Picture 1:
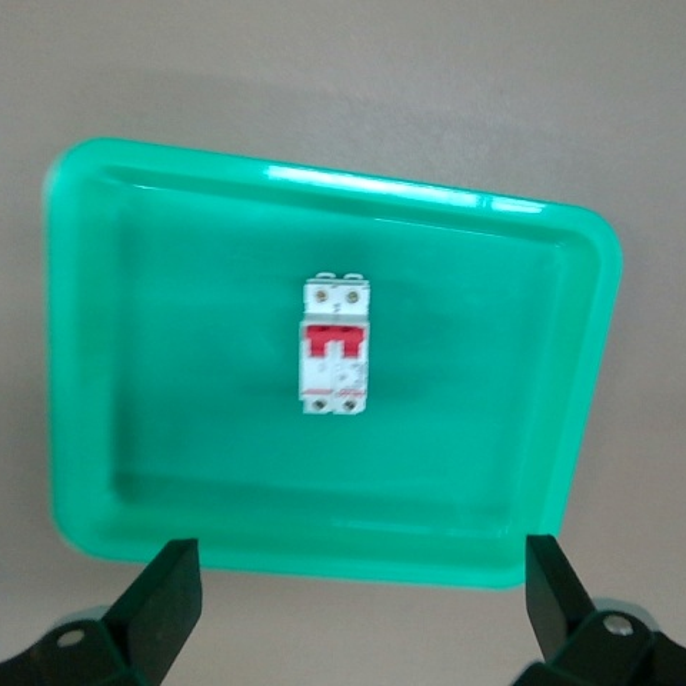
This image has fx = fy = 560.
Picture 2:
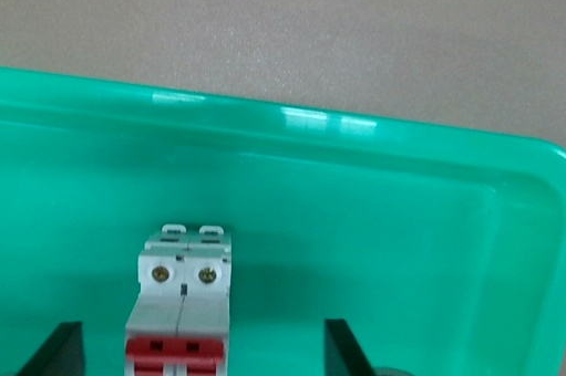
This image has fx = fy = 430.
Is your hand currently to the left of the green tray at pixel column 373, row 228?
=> yes
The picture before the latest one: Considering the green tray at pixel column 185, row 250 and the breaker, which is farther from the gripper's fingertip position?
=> green tray
